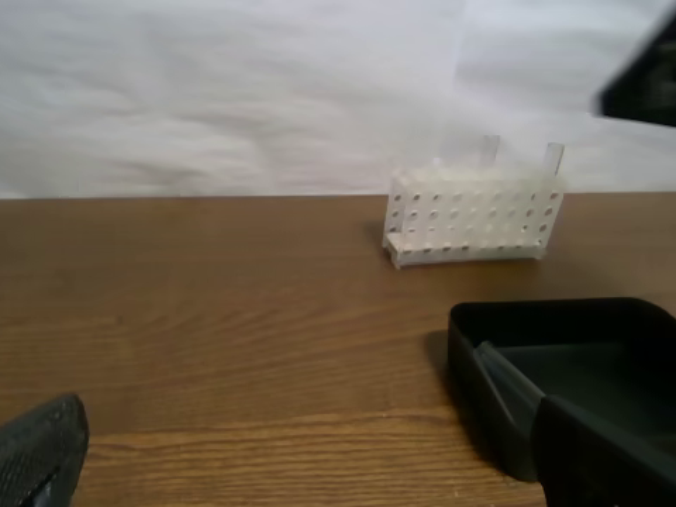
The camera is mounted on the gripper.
The distance separating the surface at (438,220) and the surface at (202,34) is roughly 341 millimetres.
Of the pair the surface at (438,220) and the surface at (273,365), the one farther out is the surface at (438,220).
Depth comparison of the surface at (202,34) and the surface at (495,424): the farther is the surface at (202,34).
